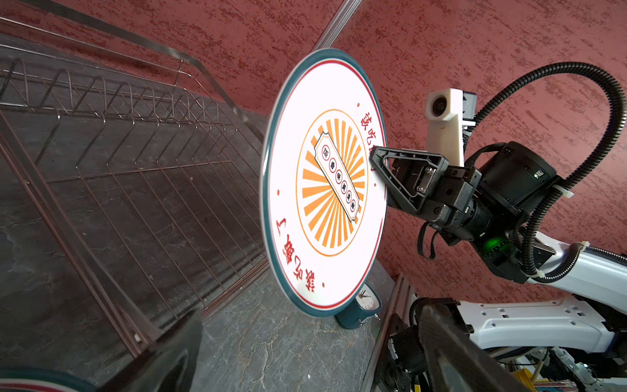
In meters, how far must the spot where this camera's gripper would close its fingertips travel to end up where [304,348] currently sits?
0.29

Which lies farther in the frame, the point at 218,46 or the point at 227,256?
the point at 218,46

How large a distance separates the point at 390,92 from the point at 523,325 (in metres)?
0.62

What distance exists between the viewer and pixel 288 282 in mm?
127

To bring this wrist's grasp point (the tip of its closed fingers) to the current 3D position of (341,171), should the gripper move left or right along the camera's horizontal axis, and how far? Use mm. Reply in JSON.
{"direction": "right", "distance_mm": 26}

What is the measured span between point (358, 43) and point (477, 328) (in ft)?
2.60

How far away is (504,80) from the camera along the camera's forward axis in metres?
0.57

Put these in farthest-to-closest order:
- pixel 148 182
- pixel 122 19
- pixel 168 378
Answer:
pixel 122 19, pixel 148 182, pixel 168 378

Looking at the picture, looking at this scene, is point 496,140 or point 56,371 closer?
point 56,371

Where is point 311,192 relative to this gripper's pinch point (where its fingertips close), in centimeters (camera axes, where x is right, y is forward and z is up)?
(0.1, 5.8, 5.2)

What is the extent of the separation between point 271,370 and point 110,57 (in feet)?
2.03

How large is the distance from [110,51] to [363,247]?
58.7cm

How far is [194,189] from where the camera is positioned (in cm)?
38.2

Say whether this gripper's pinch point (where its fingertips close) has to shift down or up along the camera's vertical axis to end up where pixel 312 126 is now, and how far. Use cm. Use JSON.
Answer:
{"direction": "up", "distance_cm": 9.2}

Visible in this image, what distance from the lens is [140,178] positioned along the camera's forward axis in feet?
1.07

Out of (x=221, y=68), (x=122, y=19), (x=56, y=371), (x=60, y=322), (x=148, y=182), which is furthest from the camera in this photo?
(x=221, y=68)

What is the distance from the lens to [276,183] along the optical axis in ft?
0.37

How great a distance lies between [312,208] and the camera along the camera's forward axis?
0.15 metres

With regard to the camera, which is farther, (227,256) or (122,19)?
(122,19)

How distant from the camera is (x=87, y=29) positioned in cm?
40.0

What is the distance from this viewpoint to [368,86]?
7.60 inches

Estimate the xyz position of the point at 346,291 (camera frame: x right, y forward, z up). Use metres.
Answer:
(0.031, 0.190, -0.079)

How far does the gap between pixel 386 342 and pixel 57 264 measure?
20.13 inches

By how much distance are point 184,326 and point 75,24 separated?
22.78 inches

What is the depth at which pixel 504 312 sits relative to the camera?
382 mm

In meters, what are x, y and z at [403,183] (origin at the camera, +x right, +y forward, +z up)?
(0.108, 0.255, 0.012)

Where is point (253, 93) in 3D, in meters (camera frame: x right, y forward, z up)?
(-0.199, 0.770, 0.329)
